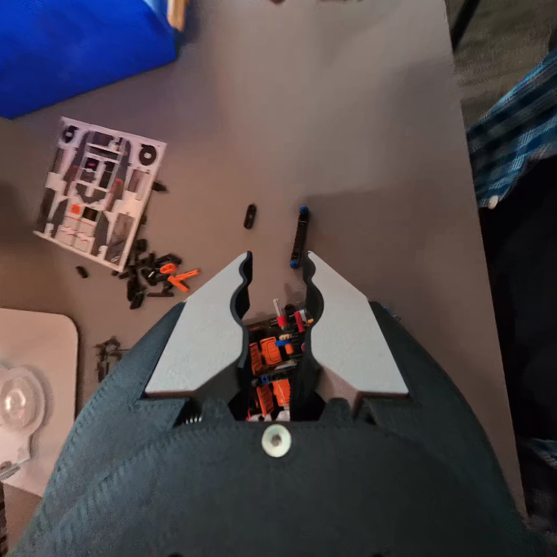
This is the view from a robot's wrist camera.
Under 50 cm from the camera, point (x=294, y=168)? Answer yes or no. Yes
